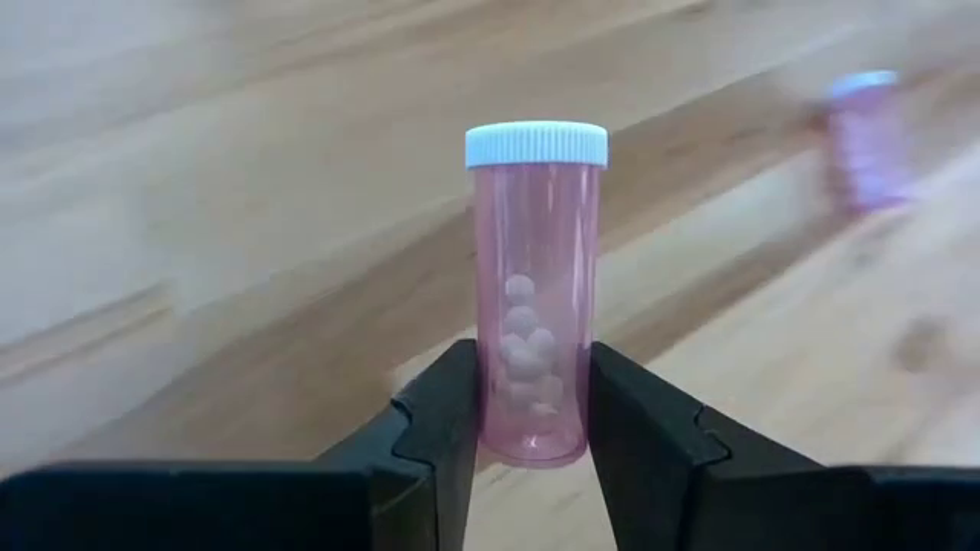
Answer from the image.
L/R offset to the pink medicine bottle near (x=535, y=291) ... left by 0.1 inches
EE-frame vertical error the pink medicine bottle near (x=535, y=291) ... up by 0.9 inches
